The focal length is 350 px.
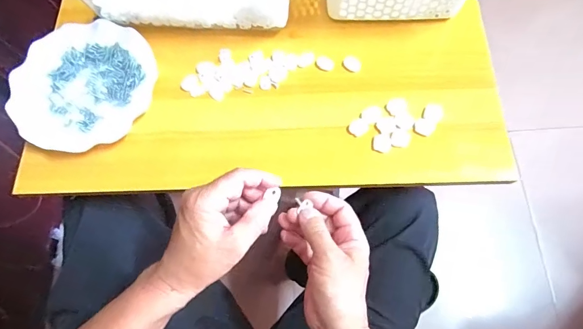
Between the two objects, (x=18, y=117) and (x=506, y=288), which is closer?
(x=18, y=117)

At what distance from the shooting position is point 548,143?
94.2 centimetres

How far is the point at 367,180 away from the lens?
0.419 metres

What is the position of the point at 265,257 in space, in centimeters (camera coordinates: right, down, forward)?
(-5.7, 20.2, 77.0)

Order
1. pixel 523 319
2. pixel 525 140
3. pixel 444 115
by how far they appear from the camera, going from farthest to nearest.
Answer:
pixel 525 140, pixel 523 319, pixel 444 115

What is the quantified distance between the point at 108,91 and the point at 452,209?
33.78 inches

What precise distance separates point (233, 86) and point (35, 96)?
0.251m

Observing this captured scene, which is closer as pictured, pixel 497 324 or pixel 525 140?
pixel 497 324

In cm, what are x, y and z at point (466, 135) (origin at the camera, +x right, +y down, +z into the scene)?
(20.6, -3.4, 41.6)

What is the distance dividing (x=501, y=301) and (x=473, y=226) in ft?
0.610

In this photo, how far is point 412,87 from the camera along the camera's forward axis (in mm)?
445

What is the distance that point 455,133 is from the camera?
419 mm

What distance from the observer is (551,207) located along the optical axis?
0.941m

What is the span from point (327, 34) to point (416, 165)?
0.694ft

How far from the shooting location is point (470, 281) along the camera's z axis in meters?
0.896

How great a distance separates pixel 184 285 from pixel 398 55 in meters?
0.367

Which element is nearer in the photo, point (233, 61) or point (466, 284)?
point (233, 61)

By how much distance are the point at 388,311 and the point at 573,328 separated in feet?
2.316

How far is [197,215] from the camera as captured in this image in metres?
0.311

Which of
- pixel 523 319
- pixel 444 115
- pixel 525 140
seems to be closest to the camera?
pixel 444 115

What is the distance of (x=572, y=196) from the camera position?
900 millimetres

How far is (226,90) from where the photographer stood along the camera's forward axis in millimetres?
462

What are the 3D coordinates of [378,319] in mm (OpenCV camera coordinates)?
(103, 183, 419)
